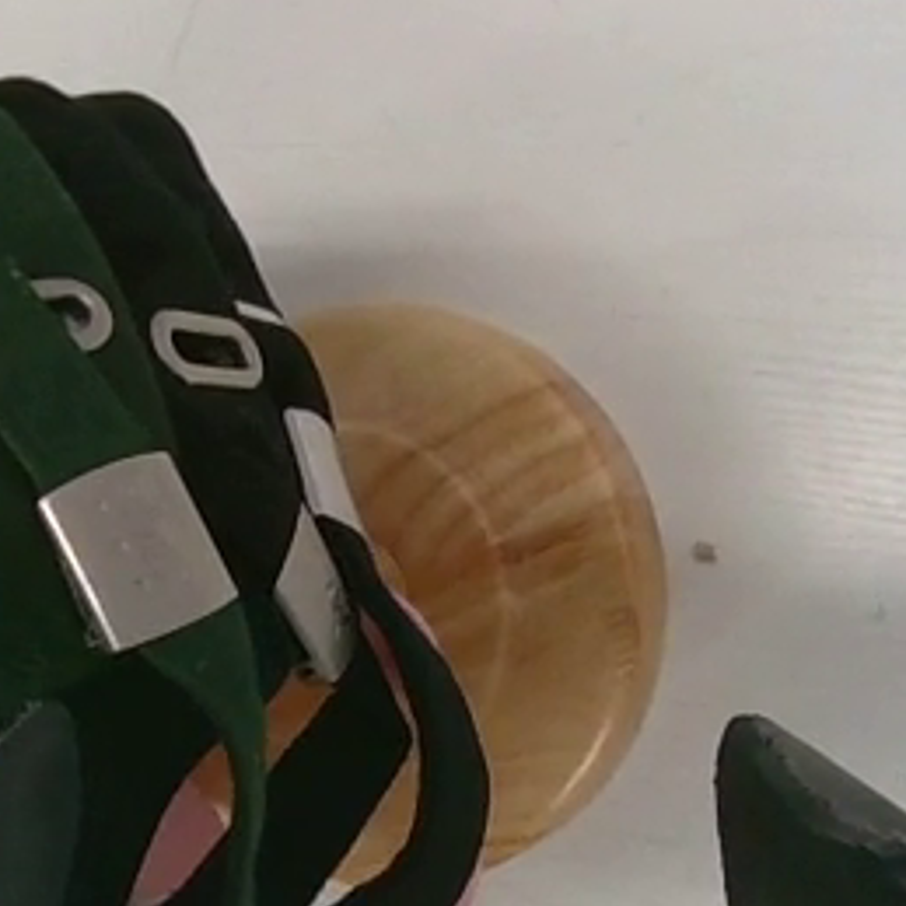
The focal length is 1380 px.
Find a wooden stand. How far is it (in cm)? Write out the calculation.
Position in the image: (522, 554)
Edge pixels: (434, 310), (604, 776)
Size in pixels = sqrt((604 - 434)^2 + (776 - 310)^2) = 496 px
Real size ≈ 12.6 cm
Distance = focal length * real size / size in pixels = 1380 * 12.6 / 496 = 35.1 cm
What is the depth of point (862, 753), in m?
0.33
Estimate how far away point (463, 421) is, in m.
0.34
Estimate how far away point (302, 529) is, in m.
0.20
